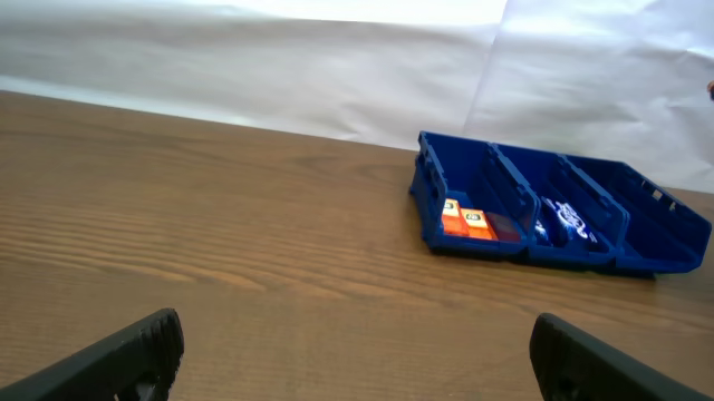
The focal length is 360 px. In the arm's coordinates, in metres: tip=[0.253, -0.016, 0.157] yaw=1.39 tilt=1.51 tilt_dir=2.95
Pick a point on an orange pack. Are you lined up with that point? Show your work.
Orange pack: at (454, 224)
Spot straight below the gripper: below the image
Offset right in the image: about 0.120 m
Offset up in the image: about 0.265 m
Image right, in the arm's axes = (cos(yaw), sin(yaw)) = (cos(1.39), sin(1.39)) = (0.180, 0.984)
Image up, in the arm's axes = (-sin(yaw), cos(yaw)) = (-0.984, 0.180)
Move = offset right * image right + offset up * image up = 0.120 * (0.180, 0.984) + 0.265 * (-0.984, 0.180) = (-0.239, 0.166) m
New position = tip + move = (0.253, -0.016) + (-0.239, 0.166) = (0.014, 0.150) m
Distance to move = sqrt((-0.239)^2 + 0.166^2) = 0.291 m
Lined up (within 0.02 m)? 0.291 >= 0.02, so no
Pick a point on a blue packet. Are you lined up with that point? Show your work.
Blue packet: at (569, 233)
Spot straight below the gripper: below the image
Offset right in the image: about 0.239 m
Offset up in the image: about 0.259 m
Image right, in the arm's axes = (cos(yaw), sin(yaw)) = (cos(1.39), sin(1.39)) = (0.180, 0.984)
Image up, in the arm's axes = (-sin(yaw), cos(yaw)) = (-0.984, 0.180)
Move = offset right * image right + offset up * image up = 0.239 * (0.180, 0.984) + 0.259 * (-0.984, 0.180) = (-0.212, 0.282) m
New position = tip + move = (0.253, -0.016) + (-0.212, 0.282) = (0.041, 0.266) m
Distance to move = sqrt((-0.212)^2 + 0.282^2) = 0.353 m
Lined up (within 0.02 m)? 0.353 >= 0.02, so no
